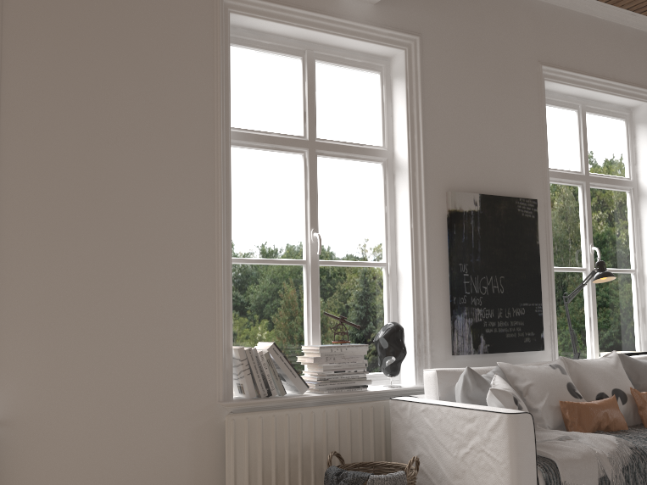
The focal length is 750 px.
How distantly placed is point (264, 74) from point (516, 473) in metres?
2.30

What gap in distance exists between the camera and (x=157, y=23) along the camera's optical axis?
343cm

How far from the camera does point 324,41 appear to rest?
405 centimetres

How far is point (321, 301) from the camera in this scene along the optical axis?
3965 millimetres

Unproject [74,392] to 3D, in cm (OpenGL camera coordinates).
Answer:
(-102, -61, -308)

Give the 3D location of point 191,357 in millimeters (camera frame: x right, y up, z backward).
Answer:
(-587, -511, -3350)

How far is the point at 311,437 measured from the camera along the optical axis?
353 centimetres

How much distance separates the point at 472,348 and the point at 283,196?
4.41ft

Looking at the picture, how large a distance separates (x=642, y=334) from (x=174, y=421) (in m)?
3.49

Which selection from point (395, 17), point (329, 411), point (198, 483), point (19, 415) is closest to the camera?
point (19, 415)

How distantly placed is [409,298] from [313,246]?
611mm

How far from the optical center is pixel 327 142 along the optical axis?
4050mm

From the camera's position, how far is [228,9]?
12.0 feet

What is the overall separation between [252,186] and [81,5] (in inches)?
45.1

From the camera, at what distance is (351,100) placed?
4.20 m

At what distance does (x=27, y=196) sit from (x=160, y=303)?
705mm

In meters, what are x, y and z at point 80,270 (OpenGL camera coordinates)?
(-1.01, -0.11, -3.14)

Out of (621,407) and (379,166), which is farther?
(379,166)

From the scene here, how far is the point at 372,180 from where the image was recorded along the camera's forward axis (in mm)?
4215

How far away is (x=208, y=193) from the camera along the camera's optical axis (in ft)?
11.4

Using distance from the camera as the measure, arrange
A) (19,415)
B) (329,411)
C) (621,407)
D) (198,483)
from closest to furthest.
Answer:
(19,415) < (198,483) < (329,411) < (621,407)

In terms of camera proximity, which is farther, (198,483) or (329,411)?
(329,411)
